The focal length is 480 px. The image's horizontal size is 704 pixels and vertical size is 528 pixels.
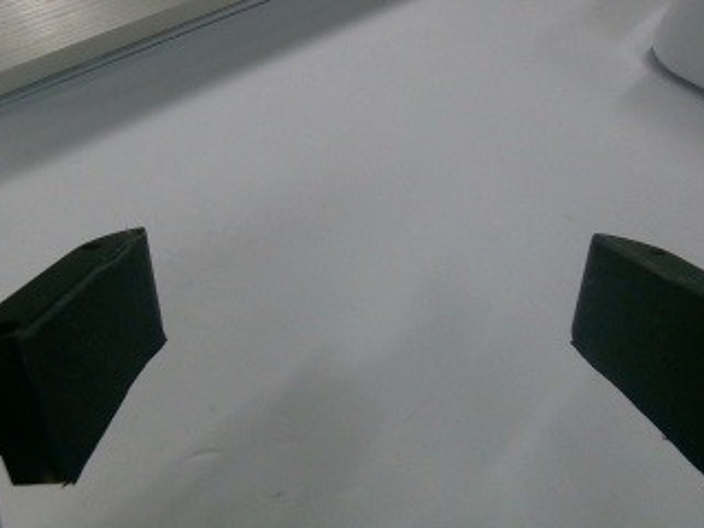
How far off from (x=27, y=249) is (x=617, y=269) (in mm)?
176

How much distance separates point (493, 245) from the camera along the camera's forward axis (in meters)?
0.175

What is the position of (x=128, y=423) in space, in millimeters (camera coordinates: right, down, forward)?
(-62, 45, 131)

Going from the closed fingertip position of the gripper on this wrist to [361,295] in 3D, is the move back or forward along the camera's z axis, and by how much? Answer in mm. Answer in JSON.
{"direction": "forward", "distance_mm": 47}

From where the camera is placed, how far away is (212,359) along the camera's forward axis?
5.64 inches

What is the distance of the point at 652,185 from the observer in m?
0.197

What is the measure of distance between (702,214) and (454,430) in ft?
0.451

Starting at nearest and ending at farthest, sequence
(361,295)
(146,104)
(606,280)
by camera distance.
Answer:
(606,280), (361,295), (146,104)

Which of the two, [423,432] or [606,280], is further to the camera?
[423,432]

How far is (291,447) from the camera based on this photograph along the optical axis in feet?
0.429

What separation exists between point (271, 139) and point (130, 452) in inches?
5.05

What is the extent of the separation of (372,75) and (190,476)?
7.30 inches

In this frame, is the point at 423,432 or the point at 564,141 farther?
the point at 564,141

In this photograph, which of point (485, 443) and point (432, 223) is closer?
point (485, 443)

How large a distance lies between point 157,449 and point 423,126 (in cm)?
16.1

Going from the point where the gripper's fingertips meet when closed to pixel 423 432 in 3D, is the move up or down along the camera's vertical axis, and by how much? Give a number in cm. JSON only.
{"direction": "down", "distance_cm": 4.6}

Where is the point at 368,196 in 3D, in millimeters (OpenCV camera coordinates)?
(6, -26, 184)

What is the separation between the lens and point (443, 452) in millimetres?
133

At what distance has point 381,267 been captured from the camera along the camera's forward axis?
166mm

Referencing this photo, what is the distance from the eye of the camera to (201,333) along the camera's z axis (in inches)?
5.81

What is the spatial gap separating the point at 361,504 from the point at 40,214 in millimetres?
149

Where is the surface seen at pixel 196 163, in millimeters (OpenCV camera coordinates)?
(-62, -40, 189)

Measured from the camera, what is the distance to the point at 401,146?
0.201m

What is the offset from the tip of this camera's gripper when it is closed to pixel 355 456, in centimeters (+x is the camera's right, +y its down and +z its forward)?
(-0.5, 5.1, 1.9)

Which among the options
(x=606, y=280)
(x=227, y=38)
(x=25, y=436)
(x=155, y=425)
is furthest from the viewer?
(x=227, y=38)

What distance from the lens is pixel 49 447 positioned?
6.5 cm

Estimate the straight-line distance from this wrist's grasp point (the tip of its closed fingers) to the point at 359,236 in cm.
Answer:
6.2
